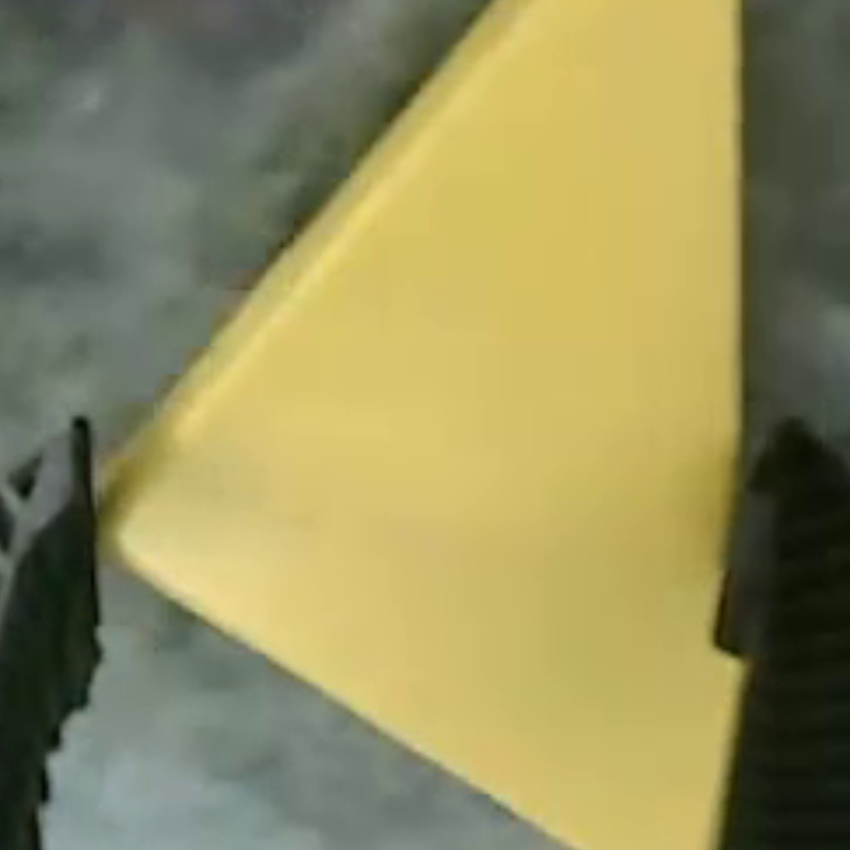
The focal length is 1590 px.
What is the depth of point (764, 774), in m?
0.09
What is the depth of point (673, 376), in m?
0.10
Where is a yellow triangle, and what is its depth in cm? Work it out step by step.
Position in the image: (431, 480)
Opposite edges: (218, 342), (736, 342)
Size in pixels = 736 - 218 = 518 px
Physical size: about 3.4 cm
Depth = focal length * physical size / size in pixels = 1590 * 3.4 / 518 = 10.4 cm
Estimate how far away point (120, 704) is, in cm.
12.8
